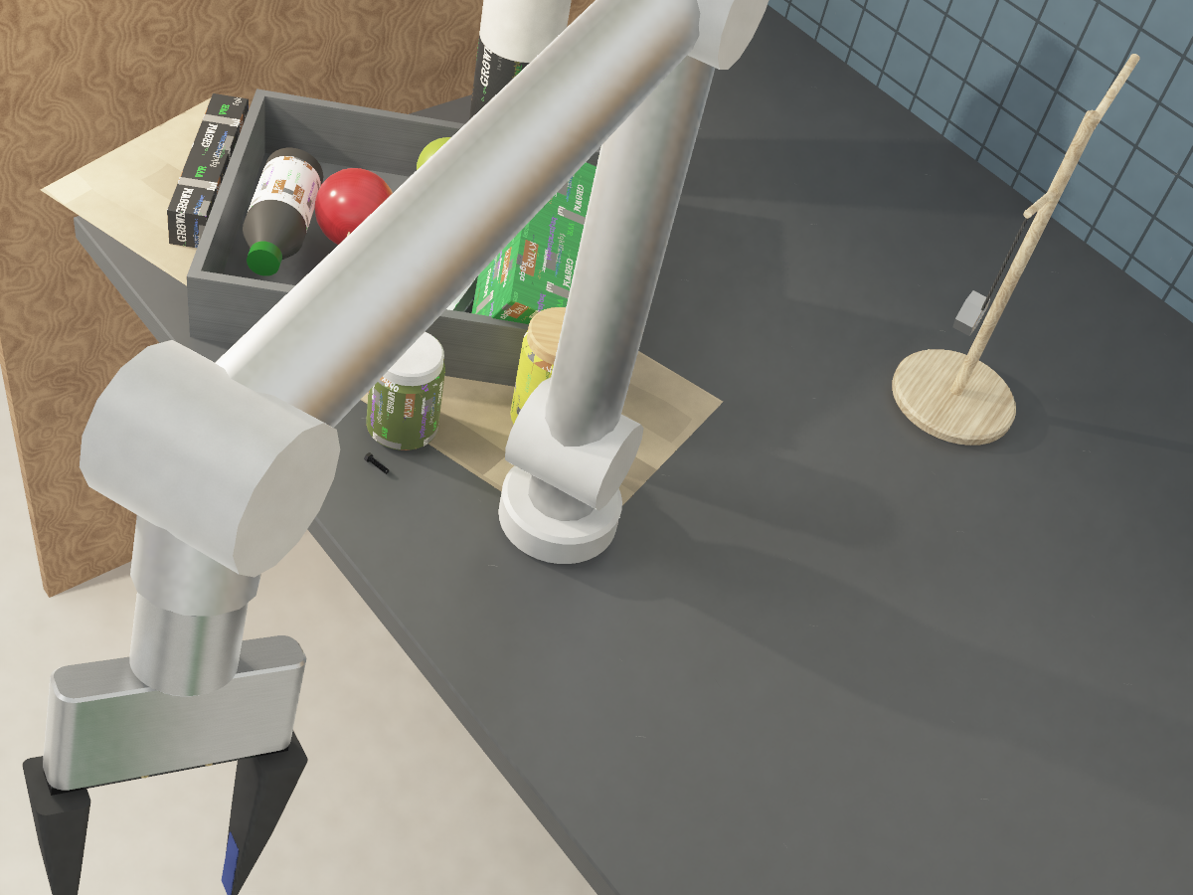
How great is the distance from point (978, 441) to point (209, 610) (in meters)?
0.93

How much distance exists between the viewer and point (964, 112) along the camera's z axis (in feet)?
5.76

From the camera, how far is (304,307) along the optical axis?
0.69m

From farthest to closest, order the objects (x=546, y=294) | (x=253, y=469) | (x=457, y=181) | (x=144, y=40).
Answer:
(x=144, y=40), (x=546, y=294), (x=457, y=181), (x=253, y=469)

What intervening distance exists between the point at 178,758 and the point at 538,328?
1.974 ft

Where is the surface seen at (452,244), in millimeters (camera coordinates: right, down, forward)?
(-73, -104, 737)

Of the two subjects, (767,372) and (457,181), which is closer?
(457,181)

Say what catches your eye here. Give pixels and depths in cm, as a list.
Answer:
- bottle (281, 209): 133.9 cm
- box (205, 169): 144.9 cm

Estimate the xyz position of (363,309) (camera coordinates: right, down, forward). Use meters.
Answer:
(-0.113, -0.067, 0.701)

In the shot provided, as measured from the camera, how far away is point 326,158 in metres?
1.55

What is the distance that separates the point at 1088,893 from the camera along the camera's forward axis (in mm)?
1112

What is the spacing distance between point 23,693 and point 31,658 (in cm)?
6.1

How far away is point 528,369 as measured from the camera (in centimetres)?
127.5

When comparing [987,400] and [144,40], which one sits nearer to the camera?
[987,400]

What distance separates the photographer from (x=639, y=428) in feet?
3.91

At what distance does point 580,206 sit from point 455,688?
0.49 meters

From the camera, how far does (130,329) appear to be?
6.452 ft

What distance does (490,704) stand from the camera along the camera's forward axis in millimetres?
1137
